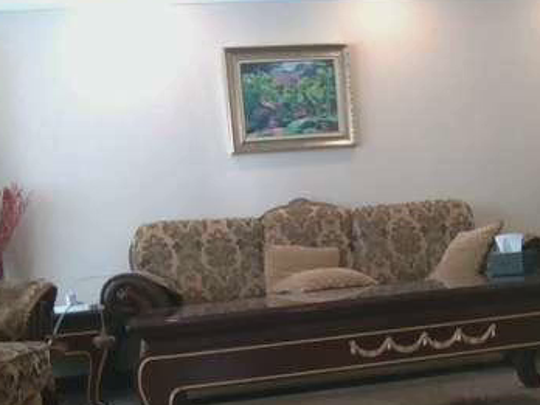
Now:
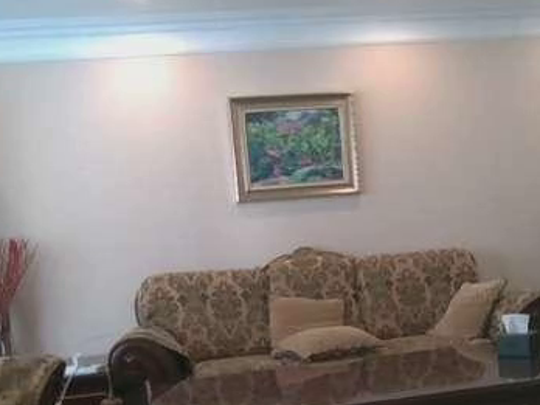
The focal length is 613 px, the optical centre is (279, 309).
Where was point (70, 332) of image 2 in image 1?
[65, 282]
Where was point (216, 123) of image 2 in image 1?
[211, 73]
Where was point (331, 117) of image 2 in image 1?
[326, 68]
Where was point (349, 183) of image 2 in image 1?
[345, 135]
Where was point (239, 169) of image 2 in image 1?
[234, 120]
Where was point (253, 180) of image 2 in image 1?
[248, 132]
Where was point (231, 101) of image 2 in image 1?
[226, 51]
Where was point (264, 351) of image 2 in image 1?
[258, 296]
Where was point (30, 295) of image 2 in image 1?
[24, 245]
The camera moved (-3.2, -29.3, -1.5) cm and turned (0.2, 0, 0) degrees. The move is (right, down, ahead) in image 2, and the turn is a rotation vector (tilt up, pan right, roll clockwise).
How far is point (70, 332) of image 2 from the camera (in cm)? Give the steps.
In image 1: (65, 282)
Lens distortion: small
Corrected for the turn = (65, 282) rotated by (-0.2, 0, 0) degrees = (65, 284)
Shift in y = 284 - 332 = -48 px
Pixels from centre = 284 - 309 = -25 px
Depth = (focal length * move down - pixels from centre * move ahead) / shift = (613 * (-29.3) - (-25) * (-1.5)) / (-48) = (-17960.9 - 37.5) / (-48) = -17998.4 / (-48) = 375.0 cm
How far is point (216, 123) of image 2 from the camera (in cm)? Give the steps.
In image 1: (211, 73)
Lens distortion: small
Corrected for the turn = (211, 73) rotated by (-0.2, 0, 0) degrees = (211, 75)
Shift in y = 75 - 123 = -48 px
Pixels from centre = 75 - 309 = -234 px
Depth = (focal length * move down - pixels from centre * move ahead) / shift = (613 * (-29.3) - (-234) * (-1.5)) / (-48) = (-17960.9 - 351) / (-48) = -18311.9 / (-48) = 381.5 cm
